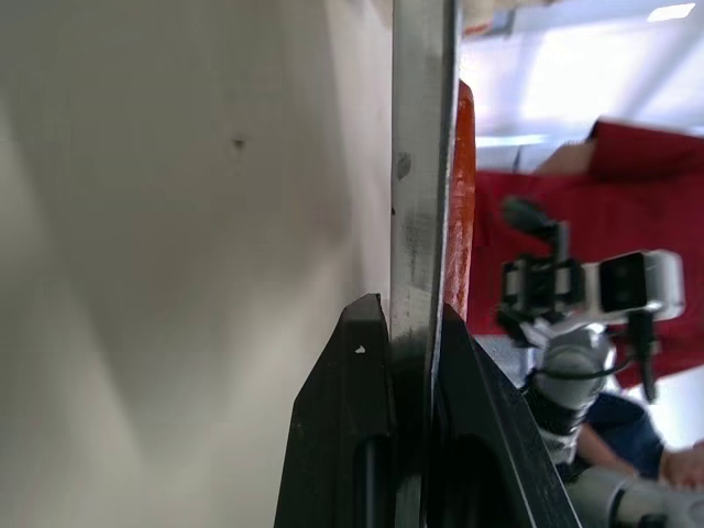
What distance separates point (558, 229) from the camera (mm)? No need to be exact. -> ~337 mm
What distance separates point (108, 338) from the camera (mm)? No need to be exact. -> ~101 mm
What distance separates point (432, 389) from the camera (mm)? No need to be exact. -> ~65 mm
